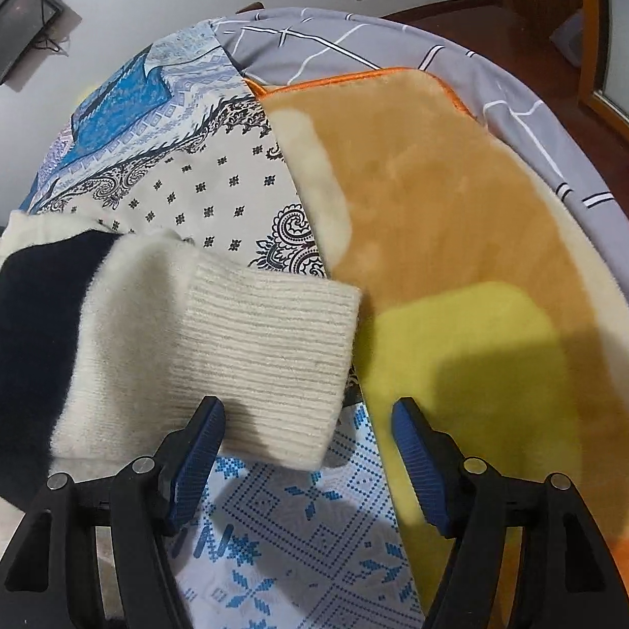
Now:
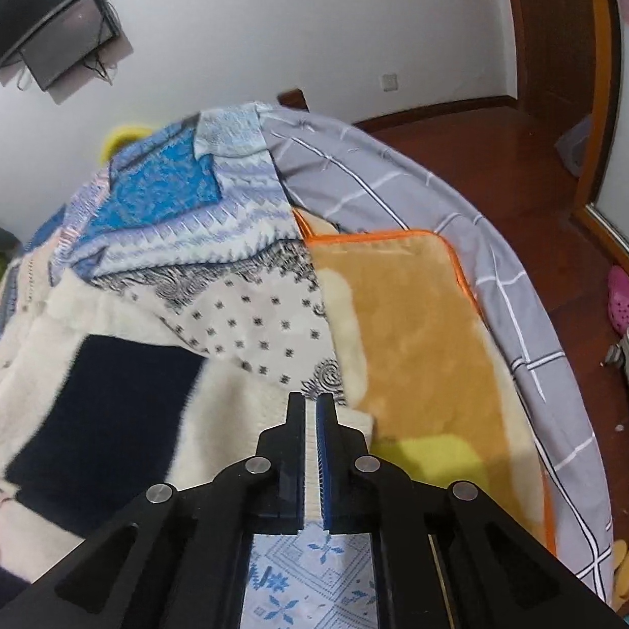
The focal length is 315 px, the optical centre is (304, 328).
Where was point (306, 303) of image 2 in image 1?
[257, 150]
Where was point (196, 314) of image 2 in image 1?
[133, 203]
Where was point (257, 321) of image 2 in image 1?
[200, 187]
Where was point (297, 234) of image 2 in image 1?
[247, 94]
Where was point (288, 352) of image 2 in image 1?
[238, 211]
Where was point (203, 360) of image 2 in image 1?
[118, 237]
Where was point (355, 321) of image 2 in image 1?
[322, 154]
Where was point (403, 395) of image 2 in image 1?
[404, 231]
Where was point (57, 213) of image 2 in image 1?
[33, 184]
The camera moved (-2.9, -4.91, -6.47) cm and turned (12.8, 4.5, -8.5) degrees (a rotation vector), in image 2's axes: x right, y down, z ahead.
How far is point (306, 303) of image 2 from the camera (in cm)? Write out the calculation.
Match in image 1: (257, 150)
Lens distortion: too large to triangulate
Depth ≈ 23.9 cm
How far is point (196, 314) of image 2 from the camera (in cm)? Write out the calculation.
Match in image 1: (133, 203)
Lens distortion: too large to triangulate
Depth ≈ 24.5 cm
